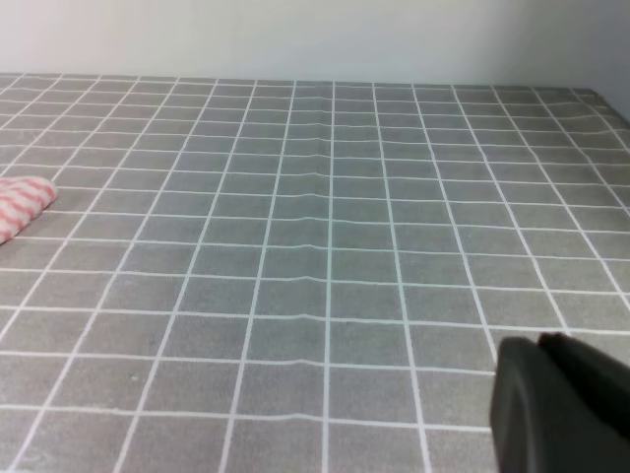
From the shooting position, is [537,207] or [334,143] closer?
[537,207]

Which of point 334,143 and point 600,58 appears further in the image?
point 600,58

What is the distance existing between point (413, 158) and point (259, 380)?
309 mm

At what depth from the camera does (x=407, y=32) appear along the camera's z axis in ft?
2.27

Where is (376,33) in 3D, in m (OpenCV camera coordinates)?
(0.083, -0.253, 0.694)

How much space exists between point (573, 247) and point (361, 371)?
0.670 feet

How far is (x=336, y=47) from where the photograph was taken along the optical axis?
27.78 inches

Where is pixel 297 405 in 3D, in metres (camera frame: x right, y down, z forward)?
(-0.003, 0.077, 0.304)

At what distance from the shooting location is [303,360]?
331mm

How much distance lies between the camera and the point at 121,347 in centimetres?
33.7

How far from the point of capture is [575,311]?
0.37 m

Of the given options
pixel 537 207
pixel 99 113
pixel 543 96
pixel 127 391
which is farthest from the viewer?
pixel 543 96

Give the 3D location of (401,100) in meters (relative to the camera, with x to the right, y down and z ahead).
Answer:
(0.110, -0.174, 0.680)

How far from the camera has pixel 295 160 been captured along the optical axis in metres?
0.55

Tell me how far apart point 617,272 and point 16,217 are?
1.375ft

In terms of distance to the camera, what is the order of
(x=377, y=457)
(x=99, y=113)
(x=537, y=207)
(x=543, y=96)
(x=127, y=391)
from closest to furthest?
(x=377, y=457) → (x=127, y=391) → (x=537, y=207) → (x=99, y=113) → (x=543, y=96)

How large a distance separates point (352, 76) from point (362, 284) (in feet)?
1.34

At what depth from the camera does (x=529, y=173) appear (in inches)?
20.84

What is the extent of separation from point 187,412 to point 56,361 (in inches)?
3.33

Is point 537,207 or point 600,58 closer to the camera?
point 537,207

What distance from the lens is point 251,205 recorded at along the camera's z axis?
0.47 metres

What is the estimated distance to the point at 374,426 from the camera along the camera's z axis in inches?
11.55
